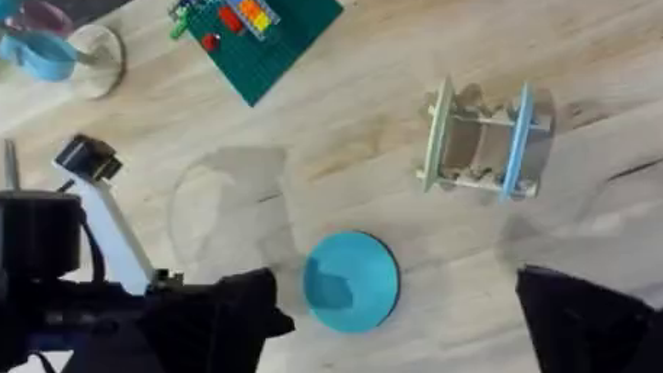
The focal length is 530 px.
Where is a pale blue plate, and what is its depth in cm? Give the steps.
Pixel: (350, 273)
Edges: (351, 232), (351, 331)
Span in pixels = 331 - 232 = 99 px
Real span ≈ 11.1 cm
Depth = focal length * real span / span in pixels = 530 * 11.1 / 99 = 59.4 cm
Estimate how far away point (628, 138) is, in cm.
52.1
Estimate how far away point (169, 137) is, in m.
0.683
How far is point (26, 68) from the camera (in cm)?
60.8
